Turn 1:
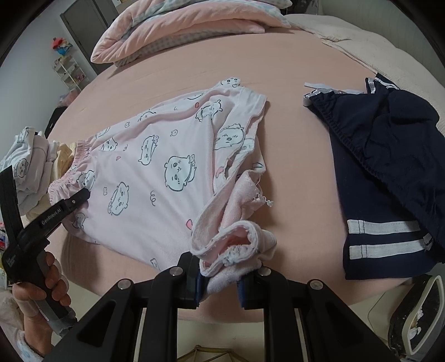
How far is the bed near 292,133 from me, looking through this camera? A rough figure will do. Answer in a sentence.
Relative to the camera, the bed near 292,133 sits at a depth of 18 cm.
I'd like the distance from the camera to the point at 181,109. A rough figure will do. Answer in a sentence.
From the lens, the point at 181,109 is about 19 cm away.
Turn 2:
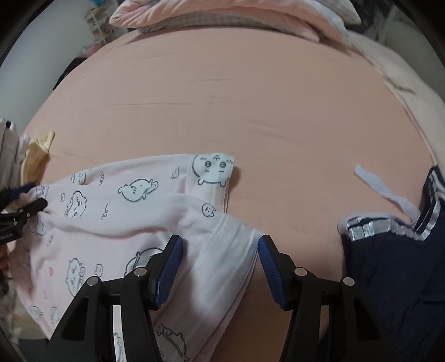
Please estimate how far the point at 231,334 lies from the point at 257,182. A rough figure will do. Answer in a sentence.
The direct distance between the point at 231,334 and the point at 257,182 works out to 14 cm.
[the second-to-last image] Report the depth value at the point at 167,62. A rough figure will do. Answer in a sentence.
The depth of the point at 167,62 is 44 cm.
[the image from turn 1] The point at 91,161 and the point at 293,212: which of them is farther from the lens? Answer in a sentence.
Comparing the point at 91,161 with the point at 293,212, the object at greater depth is the point at 91,161.
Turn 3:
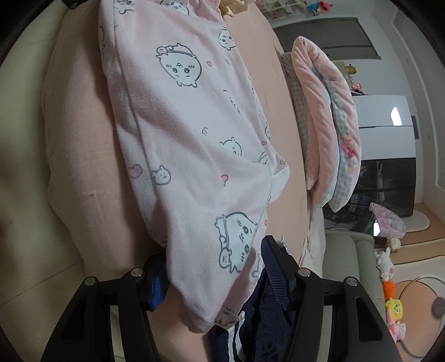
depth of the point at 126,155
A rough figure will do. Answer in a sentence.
The camera is separated from the point at 126,155 by 8 cm.
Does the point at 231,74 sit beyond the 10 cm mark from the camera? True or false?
True
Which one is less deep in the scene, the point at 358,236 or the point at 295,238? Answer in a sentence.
Between the point at 358,236 and the point at 295,238, the lens is nearest to the point at 295,238.
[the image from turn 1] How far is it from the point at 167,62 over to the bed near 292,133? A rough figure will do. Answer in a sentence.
Measured in 3D, the distance from the point at 167,62 to the bed near 292,133 is 53 cm.
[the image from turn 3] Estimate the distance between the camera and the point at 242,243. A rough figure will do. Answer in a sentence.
Seen from the camera, the point at 242,243 lies at a depth of 11 cm.
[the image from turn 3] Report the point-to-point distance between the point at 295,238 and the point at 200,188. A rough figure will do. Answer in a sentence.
The point at 200,188 lies at a distance from the point at 295,238 of about 51 cm.
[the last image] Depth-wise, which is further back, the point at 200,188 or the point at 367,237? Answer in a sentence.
Of the point at 200,188 and the point at 367,237, the one farther from the camera is the point at 367,237.
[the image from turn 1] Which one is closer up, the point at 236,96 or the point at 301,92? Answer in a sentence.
Of the point at 236,96 and the point at 301,92, the lower depth value goes to the point at 236,96.
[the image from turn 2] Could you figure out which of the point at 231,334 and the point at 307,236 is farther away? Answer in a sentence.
As for the point at 231,334 and the point at 307,236, the farther away is the point at 307,236.
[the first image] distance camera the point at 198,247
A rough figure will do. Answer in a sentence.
From where the picture was taken, the point at 198,247 is about 8 cm away.
